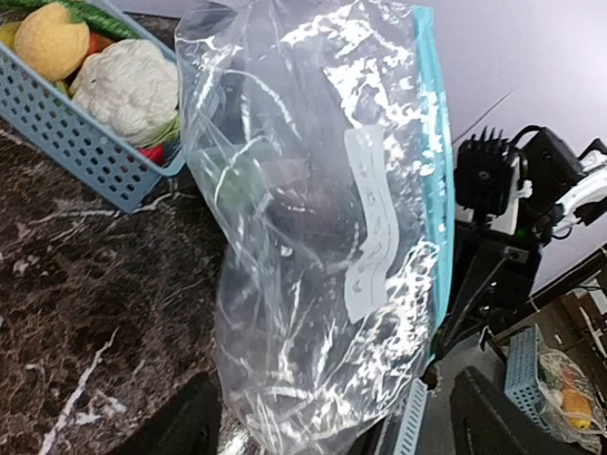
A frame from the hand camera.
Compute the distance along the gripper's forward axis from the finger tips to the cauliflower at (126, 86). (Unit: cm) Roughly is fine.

approximately 24 cm

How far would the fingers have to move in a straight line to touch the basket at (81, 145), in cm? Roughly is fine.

approximately 33 cm

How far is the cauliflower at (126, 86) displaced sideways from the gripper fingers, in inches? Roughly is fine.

7 in left

